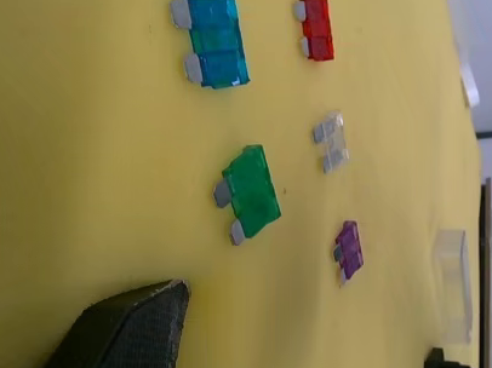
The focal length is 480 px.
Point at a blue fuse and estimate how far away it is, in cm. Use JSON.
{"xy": [205, 12], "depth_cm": 9.7}
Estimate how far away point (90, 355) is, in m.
0.062
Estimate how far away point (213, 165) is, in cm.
10.5
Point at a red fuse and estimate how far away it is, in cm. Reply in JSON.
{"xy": [310, 10], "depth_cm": 14.7}
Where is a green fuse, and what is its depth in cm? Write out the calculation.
Location: (246, 188)
Endpoints: (234, 158), (255, 234)
Span in pixels = √((255 − 234)² + (234 − 158)²) = 79 px
Physical span ≈ 1.9 cm
Distance = focal length × physical span / span in pixels = 480 × 1.9 / 79 = 11.5 cm
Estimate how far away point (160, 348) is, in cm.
7.7
